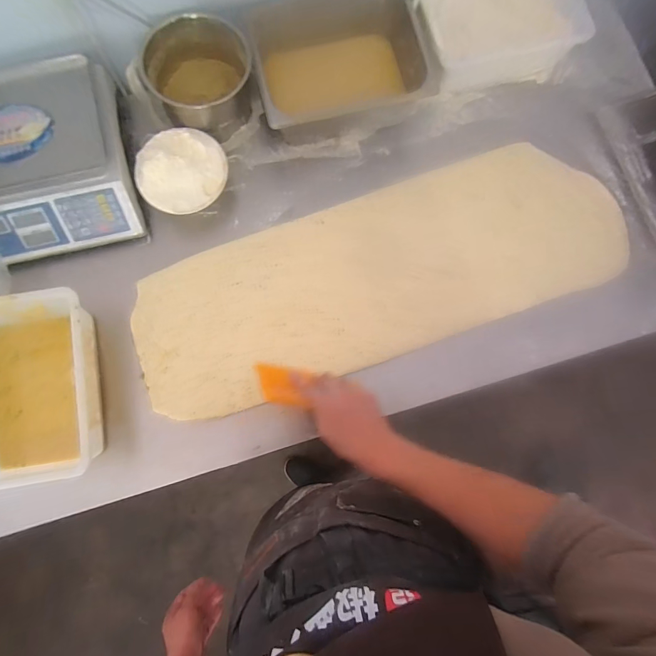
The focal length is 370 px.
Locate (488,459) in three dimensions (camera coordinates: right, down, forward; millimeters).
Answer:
(648, 537, 1501)

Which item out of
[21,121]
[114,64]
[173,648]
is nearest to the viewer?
[173,648]

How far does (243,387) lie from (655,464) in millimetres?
1747

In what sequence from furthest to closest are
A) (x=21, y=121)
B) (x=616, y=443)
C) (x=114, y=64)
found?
(x=616, y=443), (x=114, y=64), (x=21, y=121)

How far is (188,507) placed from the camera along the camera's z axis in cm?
141.4

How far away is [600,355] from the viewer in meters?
1.578

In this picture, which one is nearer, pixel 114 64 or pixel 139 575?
pixel 114 64

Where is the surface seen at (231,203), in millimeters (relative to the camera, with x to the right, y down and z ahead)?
(-204, -257, 789)

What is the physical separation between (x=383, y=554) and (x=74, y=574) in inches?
63.26

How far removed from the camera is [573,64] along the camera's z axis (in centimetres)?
90.3

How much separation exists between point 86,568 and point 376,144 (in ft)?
5.877

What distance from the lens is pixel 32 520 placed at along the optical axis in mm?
593

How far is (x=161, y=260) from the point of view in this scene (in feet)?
2.489

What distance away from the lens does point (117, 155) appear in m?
0.692

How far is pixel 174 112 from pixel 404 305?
1.925 feet

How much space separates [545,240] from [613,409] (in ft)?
3.821

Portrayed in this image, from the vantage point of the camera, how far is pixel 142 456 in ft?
2.323

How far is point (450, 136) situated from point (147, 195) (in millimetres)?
638

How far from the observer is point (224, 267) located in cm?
72.7

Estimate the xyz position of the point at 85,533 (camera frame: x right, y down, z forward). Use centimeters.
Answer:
(-93.8, 79.6, 135.7)

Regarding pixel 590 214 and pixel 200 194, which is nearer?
pixel 200 194

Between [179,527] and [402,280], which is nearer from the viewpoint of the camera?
[402,280]

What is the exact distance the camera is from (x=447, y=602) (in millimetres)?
270
